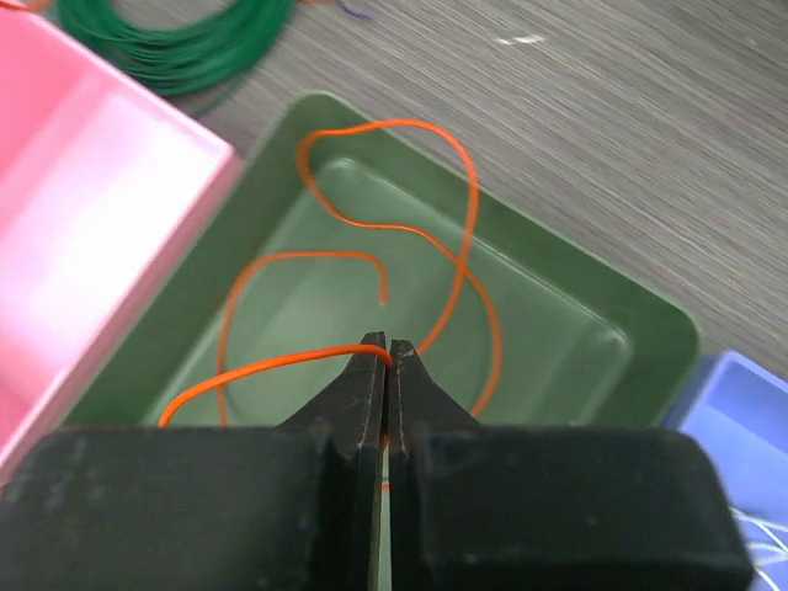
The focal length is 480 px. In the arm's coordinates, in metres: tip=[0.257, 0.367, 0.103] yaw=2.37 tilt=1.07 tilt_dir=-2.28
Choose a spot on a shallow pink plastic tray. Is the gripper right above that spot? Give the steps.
Shallow pink plastic tray: pixel (113, 179)
Going straight down, the gripper lands at: (409, 365)
Error right in the image ≈ -0.161 m
Error up in the image ≈ 0.099 m
Image right, in the arm's axes = (cos(yaw), sin(yaw)) = (cos(2.37), sin(2.37)) = (-0.717, 0.697)
Image up, in the arm's axes = (-sin(yaw), cos(yaw)) = (-0.697, -0.717)
Move = error right * image right + error up * image up = -0.161 * (-0.717, 0.697) + 0.099 * (-0.697, -0.717) = (0.046, -0.183) m
New position = tip + move = (0.257, 0.367) + (0.046, -0.183) = (0.303, 0.184) m
Length of the move = sqrt(0.046^2 + (-0.183)^2) = 0.189 m
Lined up (within 0.02 m)? 0.189 >= 0.02, so no
